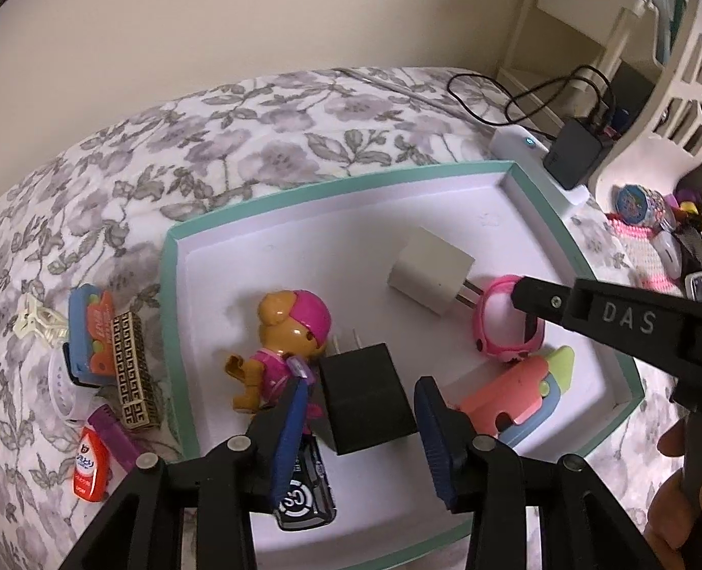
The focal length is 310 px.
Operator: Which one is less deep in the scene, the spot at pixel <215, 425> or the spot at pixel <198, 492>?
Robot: the spot at pixel <198, 492>
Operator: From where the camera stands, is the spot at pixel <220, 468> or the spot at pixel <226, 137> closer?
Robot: the spot at pixel <220, 468>
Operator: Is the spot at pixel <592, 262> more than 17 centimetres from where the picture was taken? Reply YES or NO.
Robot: YES
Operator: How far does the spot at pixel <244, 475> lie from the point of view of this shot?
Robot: roughly 6.7 centimetres
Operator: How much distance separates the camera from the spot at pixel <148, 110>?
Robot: roughly 32.3 centimetres
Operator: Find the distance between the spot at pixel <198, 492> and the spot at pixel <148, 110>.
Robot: roughly 47.2 centimetres
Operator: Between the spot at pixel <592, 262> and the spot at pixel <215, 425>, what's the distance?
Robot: roughly 33.4 centimetres
